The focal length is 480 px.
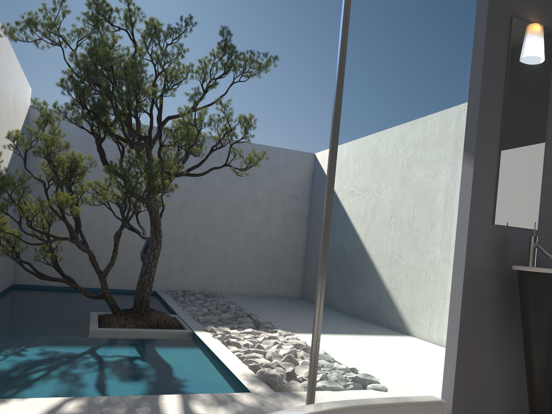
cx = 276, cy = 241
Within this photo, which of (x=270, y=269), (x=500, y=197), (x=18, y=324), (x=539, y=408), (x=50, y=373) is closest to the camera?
(x=539, y=408)

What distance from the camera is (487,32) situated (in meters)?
2.85

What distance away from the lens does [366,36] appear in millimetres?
2692

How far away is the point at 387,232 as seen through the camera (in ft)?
9.11

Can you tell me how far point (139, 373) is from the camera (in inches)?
136

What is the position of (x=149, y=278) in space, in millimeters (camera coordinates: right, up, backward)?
(-1346, -391, -5055)

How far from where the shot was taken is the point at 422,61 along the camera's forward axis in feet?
9.28

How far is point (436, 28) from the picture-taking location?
2.86 m

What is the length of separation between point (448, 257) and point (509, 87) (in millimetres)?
1100

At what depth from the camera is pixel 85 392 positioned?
295cm

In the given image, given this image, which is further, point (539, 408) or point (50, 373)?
point (50, 373)

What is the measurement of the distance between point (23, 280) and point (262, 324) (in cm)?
417

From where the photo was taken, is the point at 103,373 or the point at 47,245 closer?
the point at 103,373

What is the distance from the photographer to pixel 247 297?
838 cm

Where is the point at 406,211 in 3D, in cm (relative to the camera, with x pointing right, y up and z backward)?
(77, 18, -282)

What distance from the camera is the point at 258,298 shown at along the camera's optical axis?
27.2 ft

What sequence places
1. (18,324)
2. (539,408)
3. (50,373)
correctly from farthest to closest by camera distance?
(18,324) > (50,373) > (539,408)

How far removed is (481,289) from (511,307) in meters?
0.27

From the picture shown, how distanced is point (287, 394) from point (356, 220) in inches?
49.5

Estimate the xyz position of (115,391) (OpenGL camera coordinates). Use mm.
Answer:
(-1015, -950, -3019)

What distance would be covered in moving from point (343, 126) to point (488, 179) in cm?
98

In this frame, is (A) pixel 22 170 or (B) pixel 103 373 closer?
(B) pixel 103 373

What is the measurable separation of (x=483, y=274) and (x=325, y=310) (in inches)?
40.5
